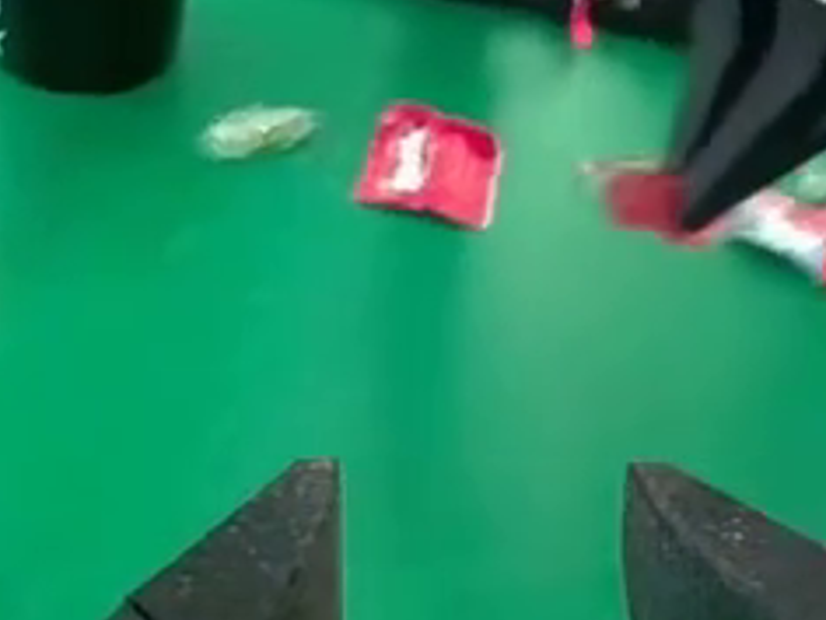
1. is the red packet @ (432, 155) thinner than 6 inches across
yes
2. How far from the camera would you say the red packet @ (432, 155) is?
roughly 634 millimetres
